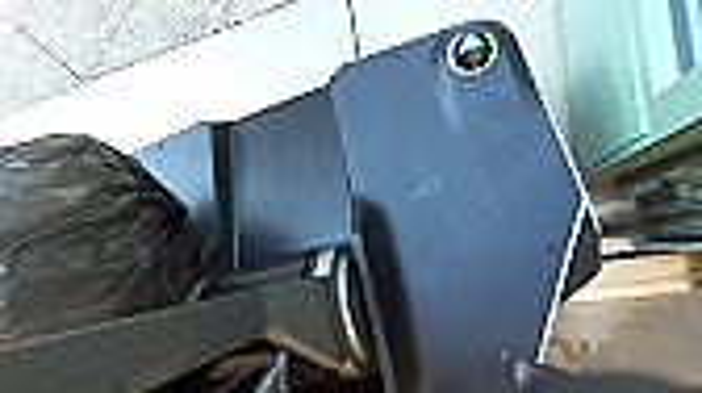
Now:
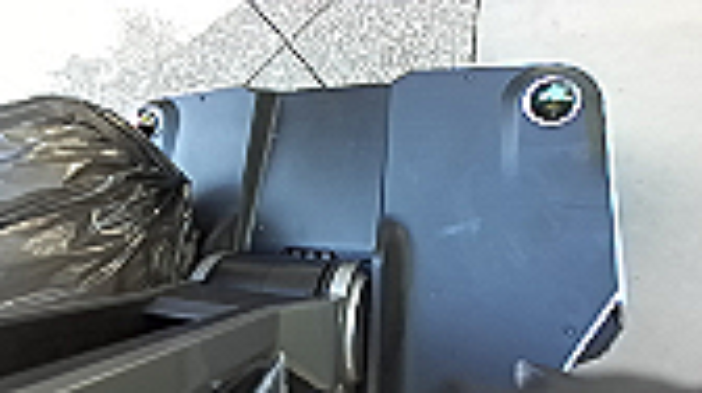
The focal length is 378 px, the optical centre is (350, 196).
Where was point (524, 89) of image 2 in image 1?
[445, 50]
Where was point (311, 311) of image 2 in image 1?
[296, 287]
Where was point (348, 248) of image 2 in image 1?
[331, 240]
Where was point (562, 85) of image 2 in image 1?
[475, 35]
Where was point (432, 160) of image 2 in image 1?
[383, 136]
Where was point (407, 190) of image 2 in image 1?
[368, 169]
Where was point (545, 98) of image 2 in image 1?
[463, 50]
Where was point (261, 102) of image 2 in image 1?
[217, 134]
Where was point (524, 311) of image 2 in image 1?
[505, 245]
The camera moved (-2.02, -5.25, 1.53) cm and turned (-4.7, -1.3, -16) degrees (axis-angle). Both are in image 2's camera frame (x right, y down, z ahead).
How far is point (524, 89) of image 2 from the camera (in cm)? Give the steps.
Match in image 1: (445, 50)
Lens distortion: small
Without the rotation = (445, 50) rotated by (4.7, 1.3, 16) degrees = (500, 47)
Shift in y = 47 - 89 = -42 px
Pixels from centre = 47 - 196 = -149 px
Depth = (focal length * move down - pixels from centre * move ahead) / shift = (378 * (-5.25) - (-149) * 1.53) / (-42) = (-1984.5 - (-227.97)) / (-42) = -1756.53 / (-42) = 41.8 cm
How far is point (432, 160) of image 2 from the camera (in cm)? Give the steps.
Match in image 1: (383, 136)
Lens distortion: small
Without the rotation = (383, 136) rotated by (4.7, 1.3, 16) degrees = (412, 117)
Shift in y = 117 - 160 = -43 px
Pixels from centre = 117 - 196 = -79 px
Depth = (focal length * move down - pixels from centre * move ahead) / shift = (378 * (-5.25) - (-79) * 1.53) / (-43) = (-1984.5 - (-120.87)) / (-43) = -1863.63 / (-43) = 43.3 cm
